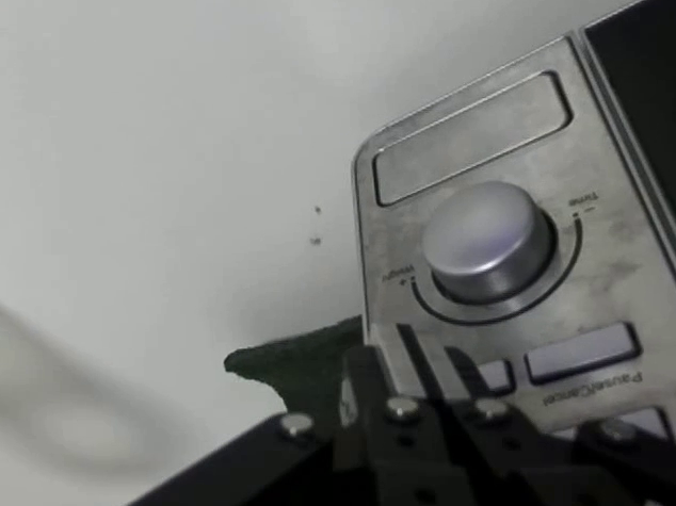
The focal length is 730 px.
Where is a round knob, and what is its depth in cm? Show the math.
Position in the image: (487, 240)
Endpoints: (430, 271), (546, 213)
Size in the image = sqrt((546 - 430)^2 + (271 - 213)^2) = 130 px
Actual size: about 3.1 cm
Distance from the camera = focal length * actual size / size in the image = 730 * 3.1 / 130 = 17.4 cm
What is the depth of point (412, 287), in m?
0.206
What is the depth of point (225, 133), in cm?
27.8
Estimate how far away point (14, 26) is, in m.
0.248
